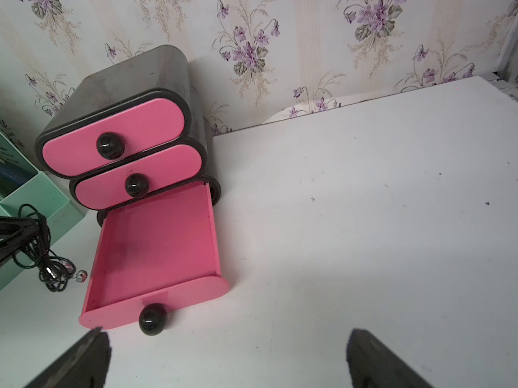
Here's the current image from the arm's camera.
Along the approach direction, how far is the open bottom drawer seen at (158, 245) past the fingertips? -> About 23.6 cm.
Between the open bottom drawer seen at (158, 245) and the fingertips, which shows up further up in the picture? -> The open bottom drawer seen at (158, 245).
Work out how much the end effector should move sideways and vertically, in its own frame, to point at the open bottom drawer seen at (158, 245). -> Left by 9.7 cm, then down by 12.9 cm.
